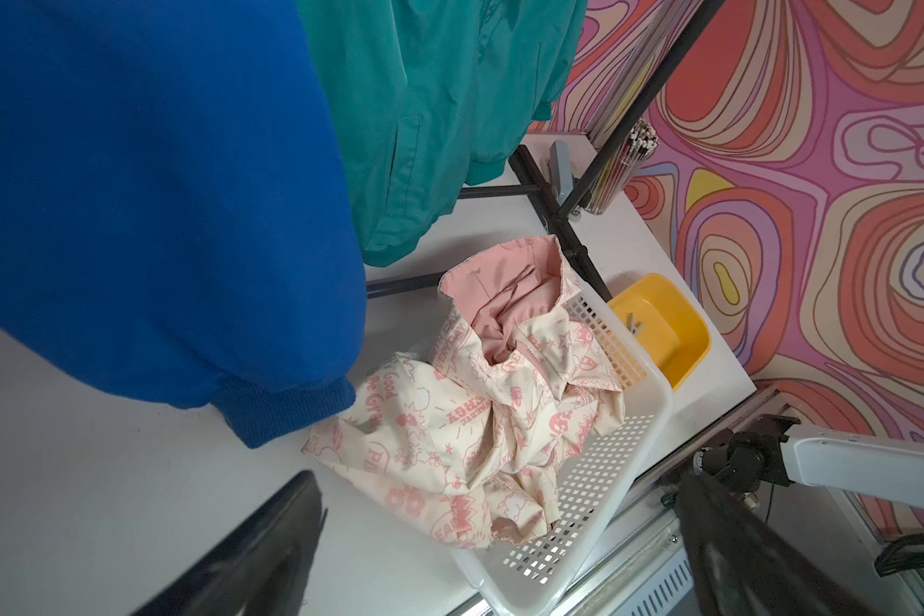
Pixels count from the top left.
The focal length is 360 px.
| vertical gripper jog to the basket at <524, 576> in wrist frame (centimeters) | 30.9 down |
| the basket at <524, 576> left/right from fingers (centimeters) | 2.8 right |
| sensor-to-basket at <524, 576> distance (centimeters) | 35.4 |
